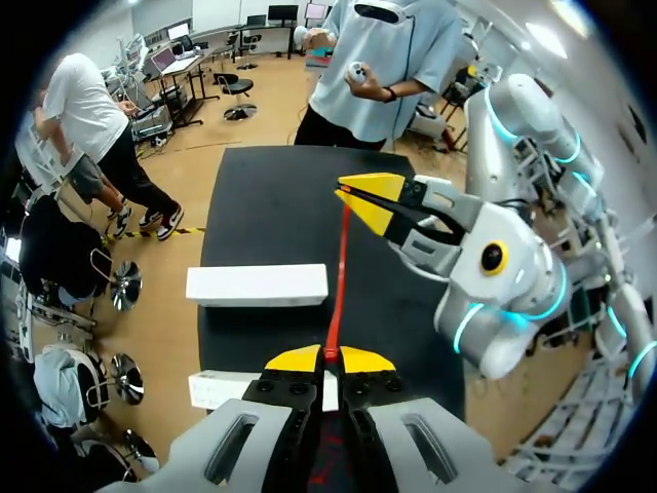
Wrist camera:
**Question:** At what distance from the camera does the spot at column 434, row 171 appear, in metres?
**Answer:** 1.976

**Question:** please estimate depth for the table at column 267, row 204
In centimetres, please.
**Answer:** 57.1

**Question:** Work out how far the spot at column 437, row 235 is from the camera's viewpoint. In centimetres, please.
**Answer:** 17.5

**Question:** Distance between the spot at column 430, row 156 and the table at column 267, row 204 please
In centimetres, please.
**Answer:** 217.0

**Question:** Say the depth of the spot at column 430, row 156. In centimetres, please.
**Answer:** 207.0

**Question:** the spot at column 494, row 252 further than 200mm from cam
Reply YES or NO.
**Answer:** NO

